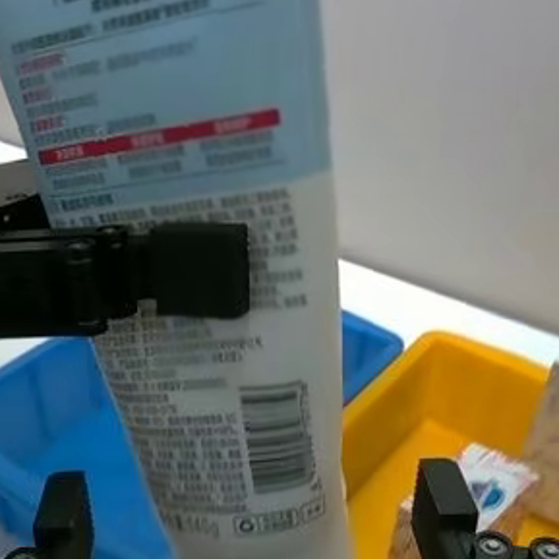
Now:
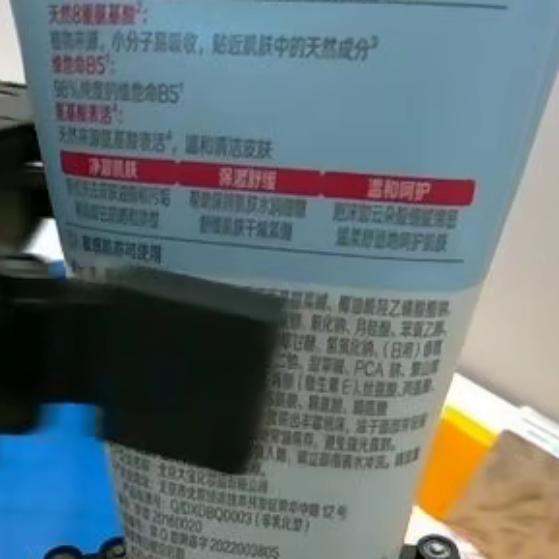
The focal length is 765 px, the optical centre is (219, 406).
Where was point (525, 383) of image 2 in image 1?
out of view
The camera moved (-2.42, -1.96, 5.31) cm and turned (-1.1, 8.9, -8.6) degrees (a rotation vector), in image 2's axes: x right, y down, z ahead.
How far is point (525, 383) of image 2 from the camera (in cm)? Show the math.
Match in image 1: out of view, so can't triangulate
Depth by eye ~ 58.6 cm
